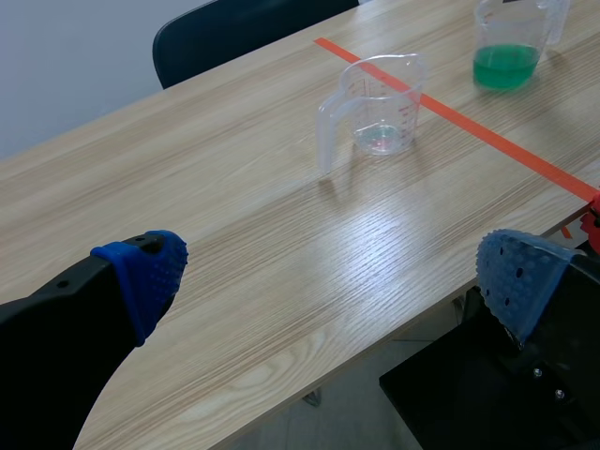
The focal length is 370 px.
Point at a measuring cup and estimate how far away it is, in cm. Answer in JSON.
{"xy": [392, 105], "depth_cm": 37.9}
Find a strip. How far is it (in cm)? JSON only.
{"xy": [548, 171], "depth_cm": 37.9}
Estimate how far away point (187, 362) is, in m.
0.319
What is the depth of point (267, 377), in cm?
29.9
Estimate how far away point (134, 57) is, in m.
0.941
